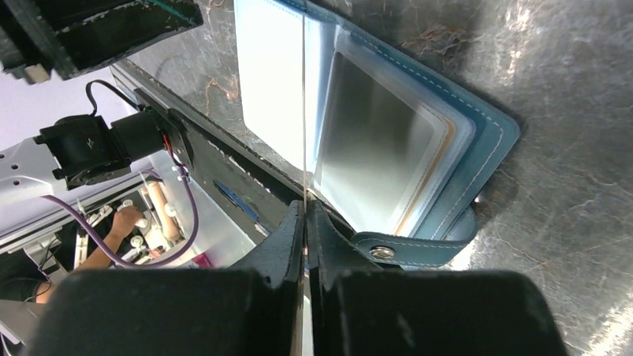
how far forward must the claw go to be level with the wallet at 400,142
13 mm
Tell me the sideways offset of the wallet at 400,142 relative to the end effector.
38 mm right
